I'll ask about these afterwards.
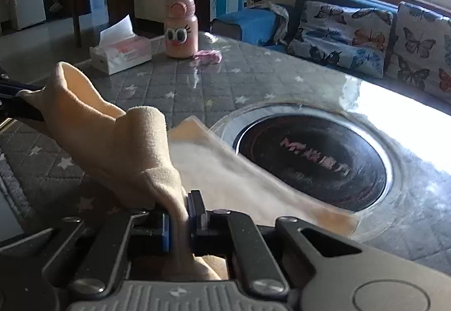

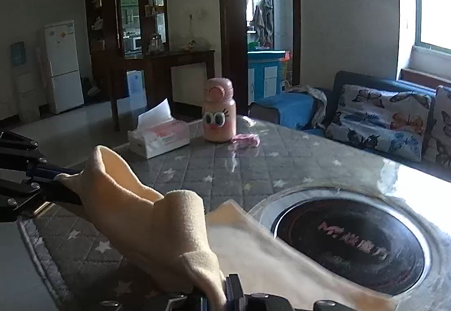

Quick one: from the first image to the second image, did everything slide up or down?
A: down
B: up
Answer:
A
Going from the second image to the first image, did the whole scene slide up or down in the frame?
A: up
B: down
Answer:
A
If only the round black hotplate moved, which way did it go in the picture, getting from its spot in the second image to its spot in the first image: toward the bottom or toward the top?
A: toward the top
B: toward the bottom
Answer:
A
